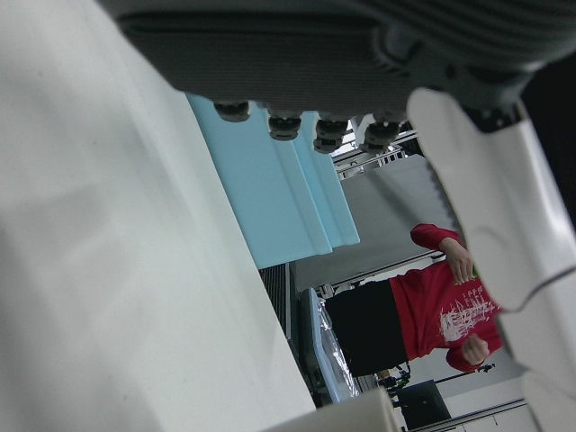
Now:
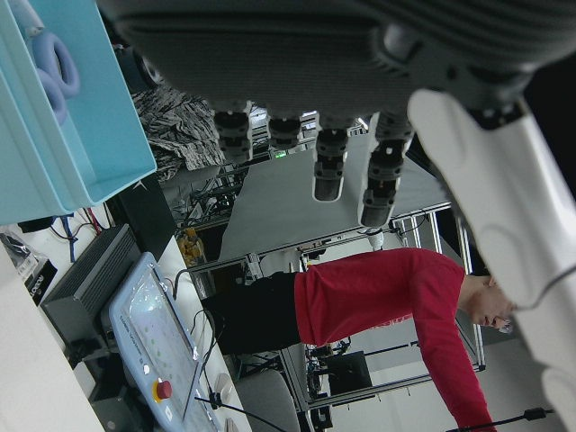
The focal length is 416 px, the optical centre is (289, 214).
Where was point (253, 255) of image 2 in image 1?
[327, 286]
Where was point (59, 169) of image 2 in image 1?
[330, 209]
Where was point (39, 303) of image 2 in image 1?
hidden
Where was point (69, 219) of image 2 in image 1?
hidden
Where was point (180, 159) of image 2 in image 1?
hidden
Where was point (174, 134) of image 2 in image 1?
hidden
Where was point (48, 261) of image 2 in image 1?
hidden
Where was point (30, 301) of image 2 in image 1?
[287, 343]
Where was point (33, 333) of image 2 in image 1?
[296, 376]
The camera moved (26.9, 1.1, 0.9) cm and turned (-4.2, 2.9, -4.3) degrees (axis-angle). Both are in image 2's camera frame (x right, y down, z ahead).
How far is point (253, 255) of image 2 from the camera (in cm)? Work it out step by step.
Same point in image 1: (327, 286)
Lens distortion: small
Without the rotation = (327, 286) rotated by (4.2, -2.9, 4.3) degrees = (301, 257)
Disparity in x = 301 - 253 = 48 px
Pixels from centre = 301 - 289 = 12 px
Depth = (focal length * move right - pixels from centre * move ahead) / disparity = (416 * 26.9 - 12 * 0.9) / 48 = (11190.4 - 10.8) / 48 = 11179.6 / 48 = 232.9 cm
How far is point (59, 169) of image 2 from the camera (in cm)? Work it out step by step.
Same point in image 1: (330, 209)
Lens distortion: small
Without the rotation = (330, 209) rotated by (4.2, -2.9, 4.3) degrees = (310, 181)
Disparity in x = 310 - 59 = 251 px
Pixels from centre = 310 - 289 = 21 px
Depth = (focal length * move right - pixels from centre * move ahead) / disparity = (416 * 26.9 - 21 * 0.9) / 251 = (11190.4 - 18.9) / 251 = 11171.5 / 251 = 44.5 cm
